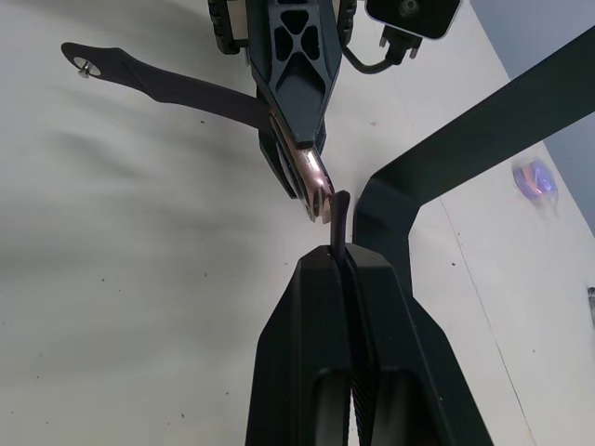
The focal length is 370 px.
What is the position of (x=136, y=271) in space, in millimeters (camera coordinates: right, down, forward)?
(-69, 23, 153)

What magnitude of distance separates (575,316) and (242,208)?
39.7 centimetres

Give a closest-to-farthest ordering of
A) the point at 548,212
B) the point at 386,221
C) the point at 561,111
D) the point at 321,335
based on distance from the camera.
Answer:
the point at 321,335 < the point at 561,111 < the point at 386,221 < the point at 548,212

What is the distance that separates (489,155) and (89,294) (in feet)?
0.741

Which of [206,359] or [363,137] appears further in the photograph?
[363,137]

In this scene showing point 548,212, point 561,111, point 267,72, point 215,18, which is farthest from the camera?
point 548,212

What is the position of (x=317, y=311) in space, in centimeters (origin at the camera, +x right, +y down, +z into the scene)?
(0.3, 1.7, 6.7)

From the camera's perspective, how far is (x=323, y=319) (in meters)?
0.065

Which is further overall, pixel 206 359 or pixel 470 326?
pixel 470 326

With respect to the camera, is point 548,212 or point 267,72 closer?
point 267,72

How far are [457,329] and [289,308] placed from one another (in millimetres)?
237

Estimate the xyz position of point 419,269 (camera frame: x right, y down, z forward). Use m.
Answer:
(0.089, 0.039, 0.271)

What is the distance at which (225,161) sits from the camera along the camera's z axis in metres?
0.207

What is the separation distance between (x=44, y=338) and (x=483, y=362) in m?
0.274

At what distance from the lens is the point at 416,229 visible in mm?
292

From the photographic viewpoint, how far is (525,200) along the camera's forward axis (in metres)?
0.459

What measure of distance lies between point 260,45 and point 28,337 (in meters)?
0.125

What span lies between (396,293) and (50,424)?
121 mm

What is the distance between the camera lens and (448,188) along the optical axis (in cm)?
26.0

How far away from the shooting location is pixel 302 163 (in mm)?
109

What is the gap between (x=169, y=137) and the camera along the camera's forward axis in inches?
7.55

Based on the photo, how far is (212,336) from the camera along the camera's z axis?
0.522 feet

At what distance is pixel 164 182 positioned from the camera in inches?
7.04
